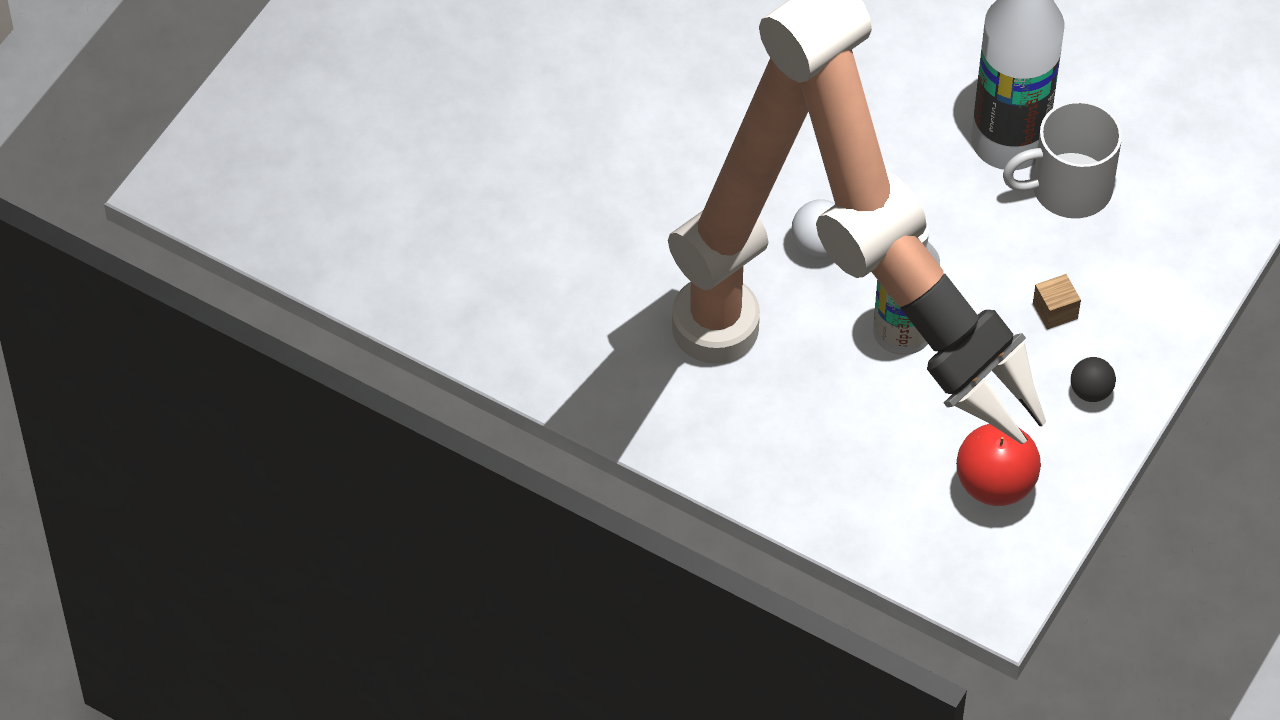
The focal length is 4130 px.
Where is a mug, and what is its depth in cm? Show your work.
Position in the image: (1072, 160)
Endpoints: (1044, 206), (1102, 107)
Span in pixels = √((1102 − 1044)² + (206 − 107)²) = 115 px
Actual span ≈ 11.2 cm
Distance = focal length × actual span / span in pixels = 4130 × 11.2 / 115 = 402.2 cm
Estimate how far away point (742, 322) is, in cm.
392.6
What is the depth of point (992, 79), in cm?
396.2
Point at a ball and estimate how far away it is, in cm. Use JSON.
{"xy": [1093, 379], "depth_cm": 388.7}
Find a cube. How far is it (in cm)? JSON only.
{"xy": [1056, 301], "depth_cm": 394.3}
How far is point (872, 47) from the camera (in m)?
4.149
